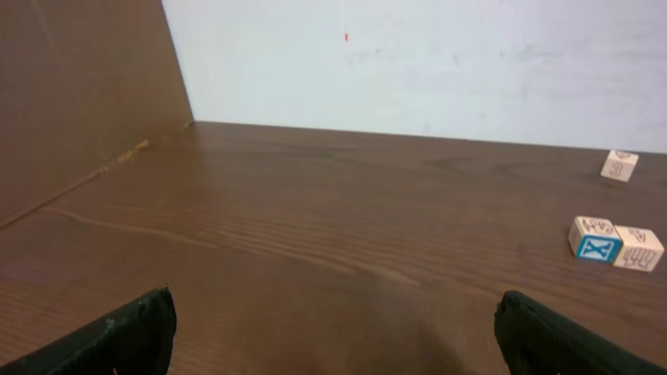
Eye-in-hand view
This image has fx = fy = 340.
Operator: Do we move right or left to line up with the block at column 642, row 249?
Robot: Right
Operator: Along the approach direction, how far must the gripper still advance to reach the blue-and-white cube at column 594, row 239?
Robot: 19.4 cm
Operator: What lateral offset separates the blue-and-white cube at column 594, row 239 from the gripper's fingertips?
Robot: Right 24.5 cm
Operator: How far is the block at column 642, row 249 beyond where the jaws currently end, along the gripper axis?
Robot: 17.7 cm
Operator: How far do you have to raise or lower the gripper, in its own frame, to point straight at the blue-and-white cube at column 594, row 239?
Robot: Down 11.1 cm
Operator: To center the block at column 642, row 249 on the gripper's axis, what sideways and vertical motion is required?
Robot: Right 27.7 cm and down 11.0 cm
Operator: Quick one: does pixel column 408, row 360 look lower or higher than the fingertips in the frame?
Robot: Lower
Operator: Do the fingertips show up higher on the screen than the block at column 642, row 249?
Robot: No
